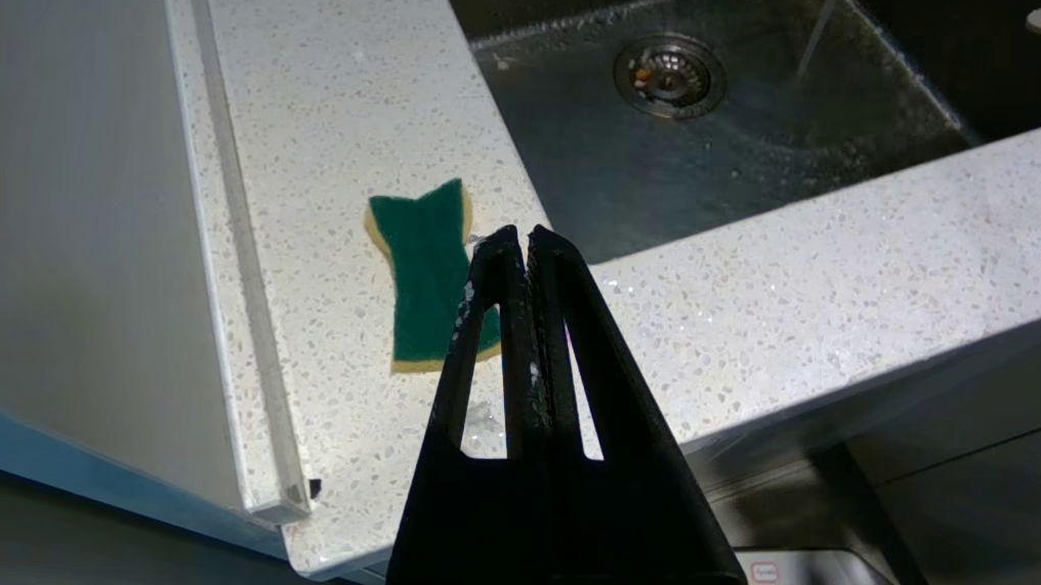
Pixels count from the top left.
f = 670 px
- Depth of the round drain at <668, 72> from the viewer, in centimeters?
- I'd estimate 71.1 cm.
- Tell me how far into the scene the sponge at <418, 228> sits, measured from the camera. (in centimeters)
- Depth: 35.1 cm.
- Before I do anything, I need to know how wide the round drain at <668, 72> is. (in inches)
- Looks like 4.6 in.
